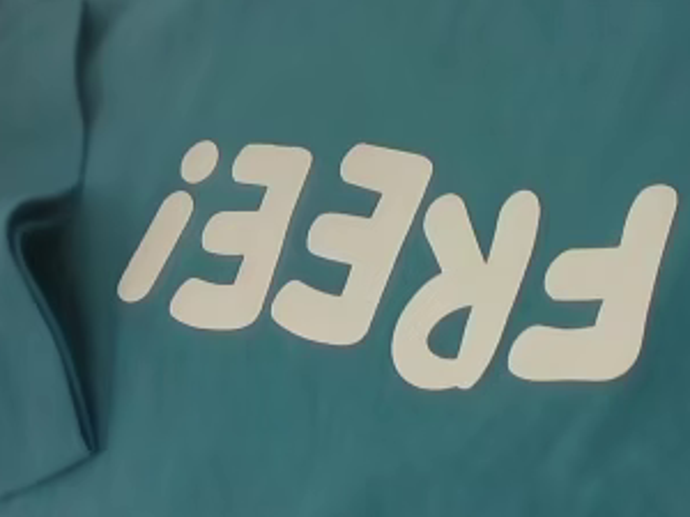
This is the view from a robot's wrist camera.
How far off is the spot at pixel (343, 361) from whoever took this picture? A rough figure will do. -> 34 cm
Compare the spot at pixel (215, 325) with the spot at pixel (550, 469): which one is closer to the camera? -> The spot at pixel (550, 469)
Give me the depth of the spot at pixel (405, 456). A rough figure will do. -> 32 cm
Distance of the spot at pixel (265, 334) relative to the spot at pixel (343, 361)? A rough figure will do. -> 3 cm
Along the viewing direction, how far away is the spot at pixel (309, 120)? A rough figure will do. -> 39 cm
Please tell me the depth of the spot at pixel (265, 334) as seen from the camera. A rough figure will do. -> 37 cm
